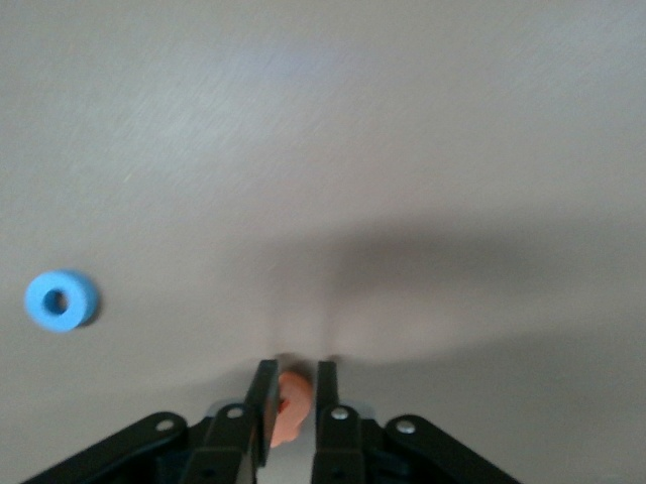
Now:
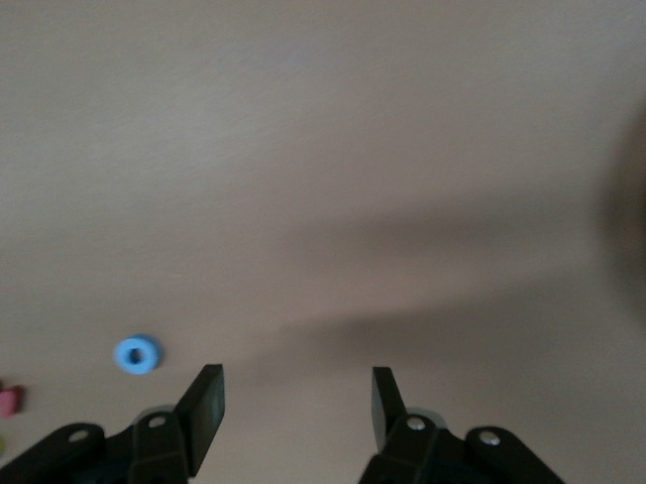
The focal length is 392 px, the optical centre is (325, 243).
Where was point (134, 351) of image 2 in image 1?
[57, 294]
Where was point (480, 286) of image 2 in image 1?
[593, 207]
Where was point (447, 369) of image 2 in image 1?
[536, 337]
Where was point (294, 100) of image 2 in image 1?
out of view
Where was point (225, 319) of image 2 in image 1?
[200, 249]
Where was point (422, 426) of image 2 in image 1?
on the gripper
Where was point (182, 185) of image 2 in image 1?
[143, 34]
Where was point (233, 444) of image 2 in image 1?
hidden
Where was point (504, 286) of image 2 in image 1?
[629, 208]
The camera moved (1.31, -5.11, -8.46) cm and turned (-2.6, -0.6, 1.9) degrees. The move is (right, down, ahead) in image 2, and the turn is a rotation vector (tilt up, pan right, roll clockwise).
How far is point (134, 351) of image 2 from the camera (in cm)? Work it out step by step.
Same point in image 1: (57, 294)
Lens distortion: small
Corrected for the turn = (57, 294) rotated by (2.6, 0.6, -1.9) degrees = (66, 284)
Parallax in x = 66 - 134 = -68 px
Pixels from centre = 66 - 325 = -259 px
Depth = (focal length * move right - pixels from centre * move ahead) / parallax = (392 * 1.31 - (-259) * (-8.46)) / (-68) = (513.52 - 2191.14) / (-68) = -1677.62 / (-68) = 24.7 cm
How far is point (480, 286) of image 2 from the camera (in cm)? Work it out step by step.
Same point in image 1: (593, 207)
Lens distortion: small
Corrected for the turn = (593, 207) rotated by (2.6, 0.6, -1.9) degrees = (599, 180)
Parallax in x = 599 - 480 = 119 px
Pixels from centre = 599 - 325 = 274 px
Depth = (focal length * move right - pixels from centre * move ahead) / parallax = (392 * 1.31 - 274 * (-8.46)) / 119 = (513.52 - (-2318.04)) / 119 = 2831.56 / 119 = 23.8 cm
